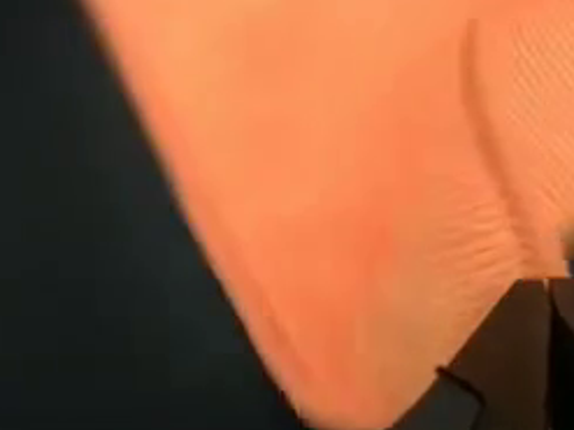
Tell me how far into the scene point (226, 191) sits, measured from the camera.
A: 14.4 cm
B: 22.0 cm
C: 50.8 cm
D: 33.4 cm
A

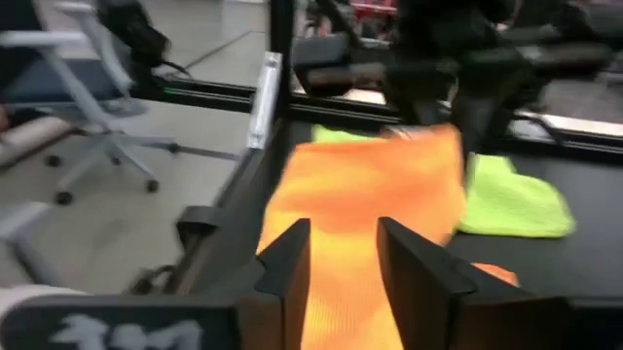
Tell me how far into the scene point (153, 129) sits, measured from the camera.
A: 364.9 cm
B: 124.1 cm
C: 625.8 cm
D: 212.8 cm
D

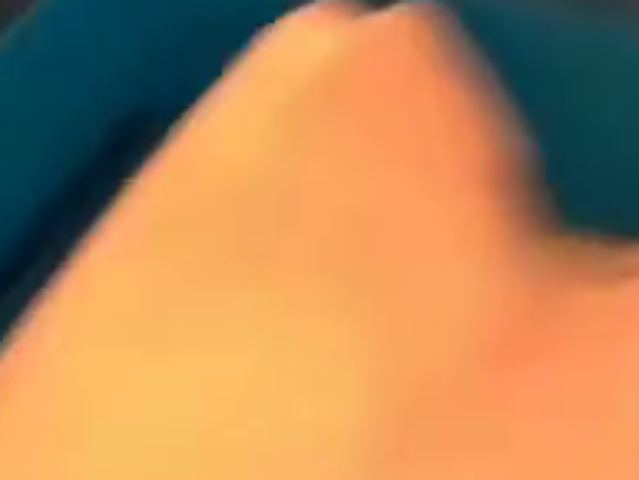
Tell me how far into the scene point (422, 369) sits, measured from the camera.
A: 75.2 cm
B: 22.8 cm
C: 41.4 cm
B

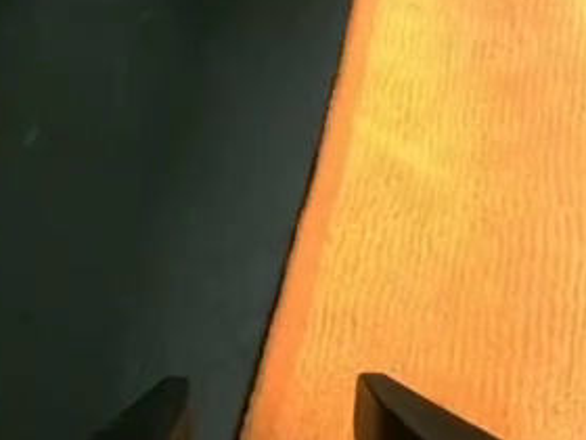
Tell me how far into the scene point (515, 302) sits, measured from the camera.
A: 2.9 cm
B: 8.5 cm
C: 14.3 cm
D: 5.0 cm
C

